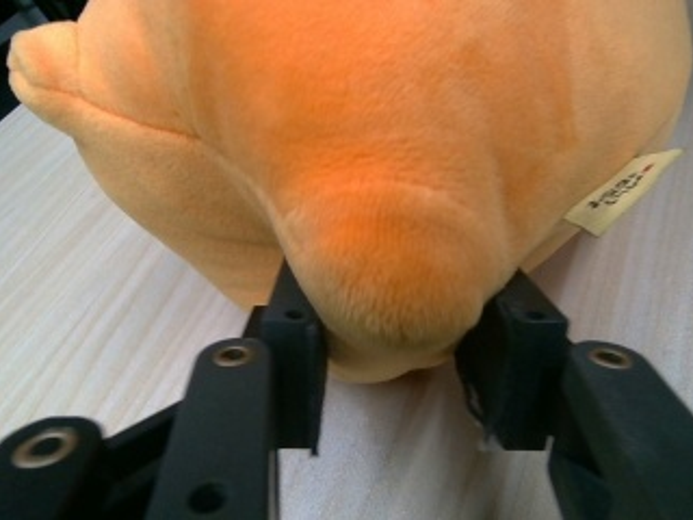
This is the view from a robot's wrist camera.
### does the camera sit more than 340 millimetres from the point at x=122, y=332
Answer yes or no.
no

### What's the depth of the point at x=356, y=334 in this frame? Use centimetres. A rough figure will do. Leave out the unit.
8

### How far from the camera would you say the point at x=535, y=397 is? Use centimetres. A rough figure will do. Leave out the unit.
7

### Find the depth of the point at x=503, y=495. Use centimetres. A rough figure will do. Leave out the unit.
10

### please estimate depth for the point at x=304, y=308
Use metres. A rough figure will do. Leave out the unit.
0.08

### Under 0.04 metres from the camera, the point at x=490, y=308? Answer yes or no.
no

